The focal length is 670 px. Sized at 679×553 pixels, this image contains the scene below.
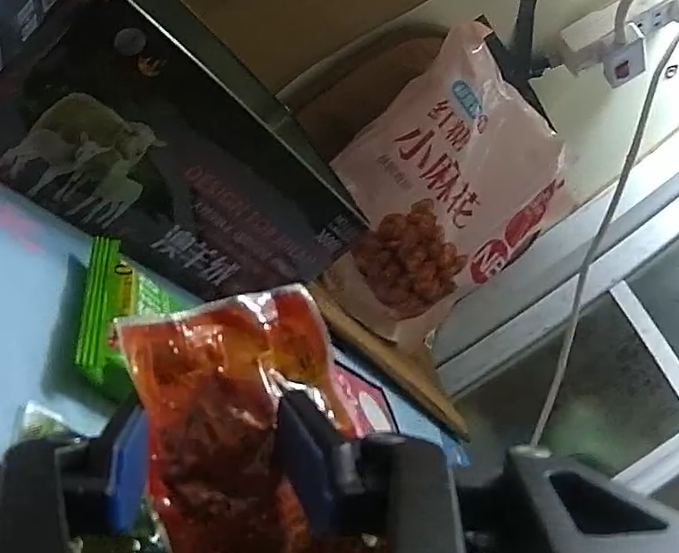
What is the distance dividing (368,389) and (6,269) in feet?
1.03

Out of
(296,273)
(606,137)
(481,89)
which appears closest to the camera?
(296,273)

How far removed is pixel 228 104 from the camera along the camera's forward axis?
244 millimetres

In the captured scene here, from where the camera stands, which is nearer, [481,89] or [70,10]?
[70,10]

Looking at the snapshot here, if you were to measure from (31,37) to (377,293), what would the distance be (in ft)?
1.25

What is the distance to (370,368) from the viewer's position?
1.676ft

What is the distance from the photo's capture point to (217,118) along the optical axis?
0.807 feet

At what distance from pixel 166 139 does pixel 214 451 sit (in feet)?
0.46

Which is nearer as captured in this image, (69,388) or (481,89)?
(69,388)

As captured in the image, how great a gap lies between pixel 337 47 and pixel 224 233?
25.4 cm

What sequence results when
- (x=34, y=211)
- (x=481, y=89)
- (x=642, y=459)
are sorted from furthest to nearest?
(x=642, y=459) > (x=481, y=89) > (x=34, y=211)

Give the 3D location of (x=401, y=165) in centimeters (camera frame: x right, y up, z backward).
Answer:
(4.8, 8.3, -50.0)

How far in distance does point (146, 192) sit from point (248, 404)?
5.33 inches

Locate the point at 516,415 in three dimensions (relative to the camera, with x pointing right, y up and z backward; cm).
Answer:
(21.7, -16.7, -77.6)

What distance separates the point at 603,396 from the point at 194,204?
611 millimetres

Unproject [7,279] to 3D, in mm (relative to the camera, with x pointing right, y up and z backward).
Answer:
(-105, -1, -193)

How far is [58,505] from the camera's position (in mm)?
77

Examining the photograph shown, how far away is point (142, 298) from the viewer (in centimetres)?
22.6

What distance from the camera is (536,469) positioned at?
0.303ft

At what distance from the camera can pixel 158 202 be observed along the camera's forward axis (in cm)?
26.4

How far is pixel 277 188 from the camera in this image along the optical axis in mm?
287

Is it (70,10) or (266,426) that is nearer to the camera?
(266,426)

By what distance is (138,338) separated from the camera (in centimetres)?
15.1
